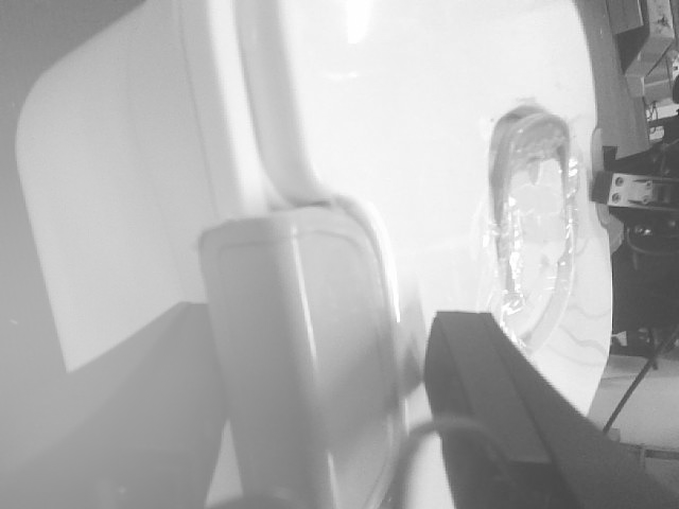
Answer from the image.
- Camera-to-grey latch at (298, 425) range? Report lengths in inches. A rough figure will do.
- approx. 4in
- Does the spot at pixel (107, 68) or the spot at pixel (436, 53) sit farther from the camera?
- the spot at pixel (436, 53)
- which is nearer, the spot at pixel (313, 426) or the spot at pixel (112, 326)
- the spot at pixel (313, 426)
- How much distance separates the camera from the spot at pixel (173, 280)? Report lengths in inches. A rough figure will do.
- approx. 4in
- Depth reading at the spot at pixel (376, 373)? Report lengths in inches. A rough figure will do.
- approx. 4in
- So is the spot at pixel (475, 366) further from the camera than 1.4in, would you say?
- yes
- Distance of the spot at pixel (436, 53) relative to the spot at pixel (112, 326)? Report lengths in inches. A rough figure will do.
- approx. 4in
